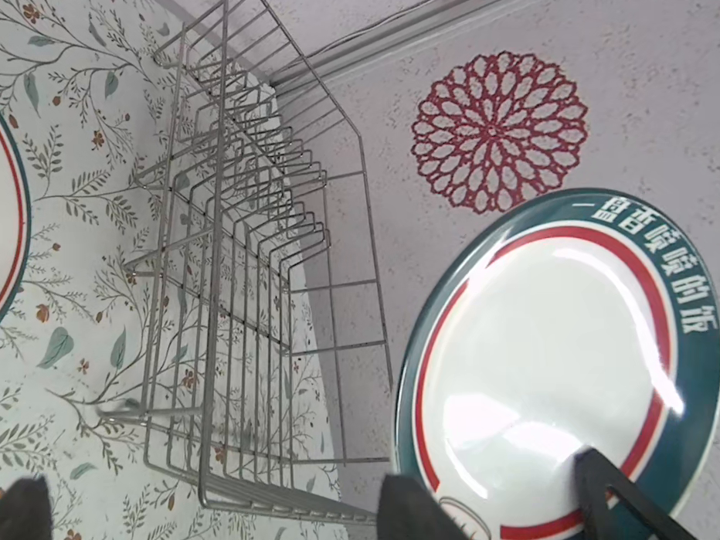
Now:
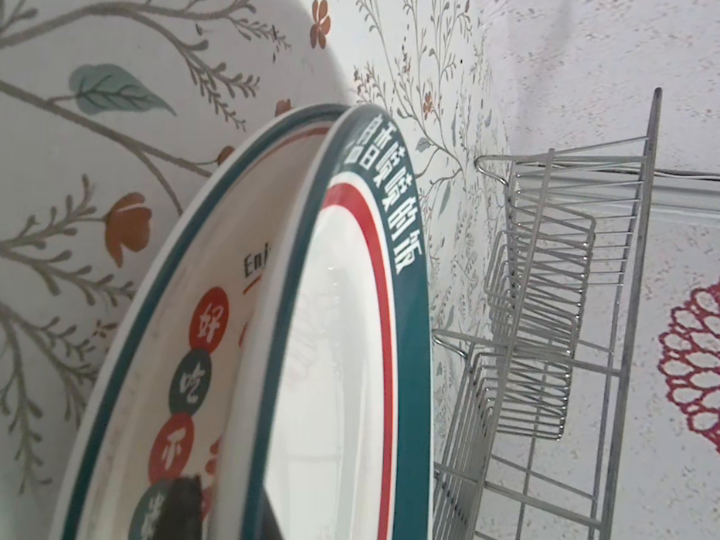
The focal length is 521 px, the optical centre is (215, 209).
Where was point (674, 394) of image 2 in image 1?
[435, 186]
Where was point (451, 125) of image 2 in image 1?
[88, 30]
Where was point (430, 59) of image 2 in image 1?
out of view
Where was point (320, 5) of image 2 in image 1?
out of view
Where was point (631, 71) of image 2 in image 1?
out of view
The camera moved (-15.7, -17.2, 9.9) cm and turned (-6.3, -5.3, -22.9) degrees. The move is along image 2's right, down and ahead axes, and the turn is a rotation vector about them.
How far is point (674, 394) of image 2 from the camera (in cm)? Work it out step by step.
Same point in image 1: (435, 186)
Lens distortion: small, but non-square pixels can throw off triangulation
Depth by eye ~ 60.3 cm
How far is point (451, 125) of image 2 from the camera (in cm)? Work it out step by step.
Same point in image 1: (88, 30)
Lens distortion: small, but non-square pixels can throw off triangulation
Depth by eye ~ 35.6 cm
